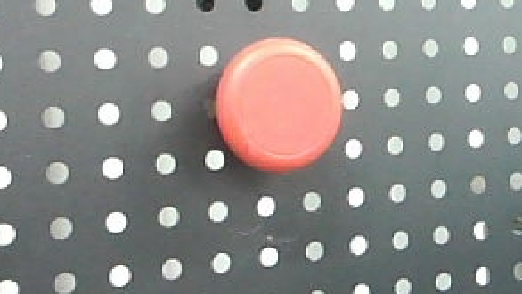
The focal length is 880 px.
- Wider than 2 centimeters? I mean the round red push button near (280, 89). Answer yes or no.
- yes
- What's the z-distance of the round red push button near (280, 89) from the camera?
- It's 246 millimeters away.
